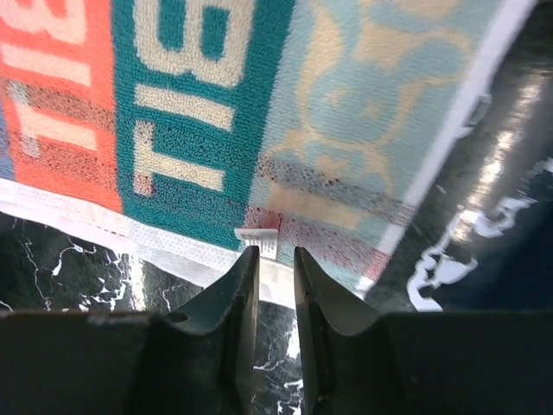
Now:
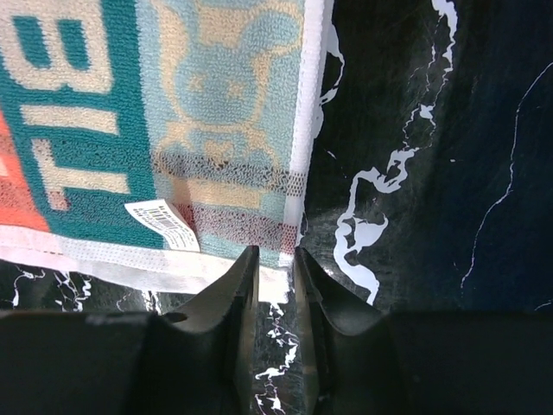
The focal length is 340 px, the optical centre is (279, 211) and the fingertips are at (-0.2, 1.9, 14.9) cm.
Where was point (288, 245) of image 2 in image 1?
[371, 270]
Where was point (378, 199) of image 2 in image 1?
[473, 240]
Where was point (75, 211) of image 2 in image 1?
[158, 198]
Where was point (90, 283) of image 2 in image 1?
[141, 268]
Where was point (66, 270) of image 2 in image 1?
[121, 251]
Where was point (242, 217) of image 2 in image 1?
[333, 235]
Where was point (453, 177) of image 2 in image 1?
out of view
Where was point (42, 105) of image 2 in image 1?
[158, 87]
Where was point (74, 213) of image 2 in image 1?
[156, 201]
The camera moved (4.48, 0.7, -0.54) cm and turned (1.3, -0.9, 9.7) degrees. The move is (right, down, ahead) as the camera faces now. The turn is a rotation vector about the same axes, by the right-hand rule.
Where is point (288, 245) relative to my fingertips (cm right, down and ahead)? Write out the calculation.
Match in image 1: (371, 270)
Lens distortion: small
With the camera's turn undone = (371, 270) rotated by (-1.3, 0.9, -9.7) degrees = (386, 261)
Parallax in x = 386 − 288 = 98 px
Pixels from centre = 386 − 279 = 107 px
Depth = (focal length × move right − pixels from centre × move ahead) ÷ parallax = (340 × 4.48 − 107 × (-0.54)) ÷ 98 = (1523.2 − (-57.78)) ÷ 98 = 1580.98 ÷ 98 = 16.1 cm
Right of the camera = (x − centre x) × depth ÷ focal length = (288 − 279) × 16.1 ÷ 340 = 0.4 cm
Down from the camera = (y − centre y) × depth ÷ focal length = (245 − 211) × 16.1 ÷ 340 = 1.6 cm
Offset = (right, down, depth) − fingertips = (0.4, 1.6, 16.1) − (-0.2, 1.9, 14.9) = (0.6, -0.3, 1.2) cm
Would the fingertips close on that exact spot? maybe
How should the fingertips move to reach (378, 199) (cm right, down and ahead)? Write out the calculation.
Match in image 1: (473, 240)
Lens distortion: small
With the camera's turn undone = (473, 240) rotated by (-1.3, 0.9, -9.7) degrees = (483, 214)
Parallax in x = 483 − 378 = 105 px
Pixels from centre = 483 − 279 = 204 px
Depth = (focal length × move right − pixels from centre × move ahead) ÷ parallax = (340 × 4.48 − 204 × (-0.54)) ÷ 105 = (1523.2 − (-110.16)) ÷ 105 = 1633.36 ÷ 105 = 15.6 cm
Right of the camera = (x − centre x) × depth ÷ focal length = (378 − 279) × 15.6 ÷ 340 = 4.5 cm
Down from the camera = (y − centre y) × depth ÷ focal length = (199 − 211) × 15.6 ÷ 340 = -0.6 cm
Offset = (right, down, depth) − fingertips = (4.5, -0.6, 15.6) − (-0.2, 1.9, 14.9) = (4.7, -2.5, 0.7) cm
Would the fingertips close on that exact spot? no
